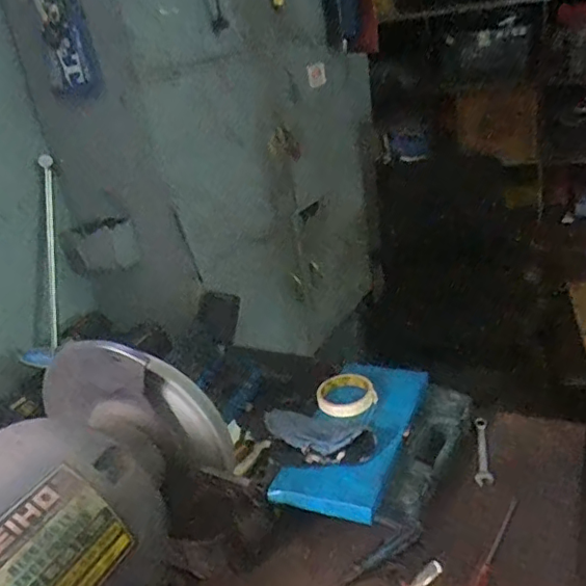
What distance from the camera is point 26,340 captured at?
139.1 centimetres

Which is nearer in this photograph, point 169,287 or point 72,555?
point 72,555

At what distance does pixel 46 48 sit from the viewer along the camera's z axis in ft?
3.788

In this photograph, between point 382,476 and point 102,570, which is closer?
point 102,570

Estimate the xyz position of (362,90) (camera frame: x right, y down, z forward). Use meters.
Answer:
(0.212, -0.620, 1.785)

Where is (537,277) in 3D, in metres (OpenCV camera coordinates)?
(0.967, -0.060, 2.299)

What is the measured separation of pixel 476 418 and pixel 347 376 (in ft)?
0.746

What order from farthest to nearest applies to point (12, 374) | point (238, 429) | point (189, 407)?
1. point (12, 374)
2. point (238, 429)
3. point (189, 407)

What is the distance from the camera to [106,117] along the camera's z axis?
1.200m

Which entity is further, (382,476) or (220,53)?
(220,53)

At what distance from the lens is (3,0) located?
3.705ft

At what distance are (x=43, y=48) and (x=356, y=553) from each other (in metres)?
1.085

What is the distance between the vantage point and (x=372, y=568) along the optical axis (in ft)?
2.514

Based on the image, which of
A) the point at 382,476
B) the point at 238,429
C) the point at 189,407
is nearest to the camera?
the point at 189,407

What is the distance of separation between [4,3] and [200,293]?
68.4 cm

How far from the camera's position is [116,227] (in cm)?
128.7

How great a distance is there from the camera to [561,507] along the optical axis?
2.739 feet

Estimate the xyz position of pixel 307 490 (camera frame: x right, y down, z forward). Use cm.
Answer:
(1.9, 27.3, 80.4)

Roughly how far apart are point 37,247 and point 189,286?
0.367 metres

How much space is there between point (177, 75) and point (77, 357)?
3.029 feet

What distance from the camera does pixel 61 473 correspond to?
12.51 inches

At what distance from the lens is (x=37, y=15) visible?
1127mm

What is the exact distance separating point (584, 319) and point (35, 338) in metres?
1.828
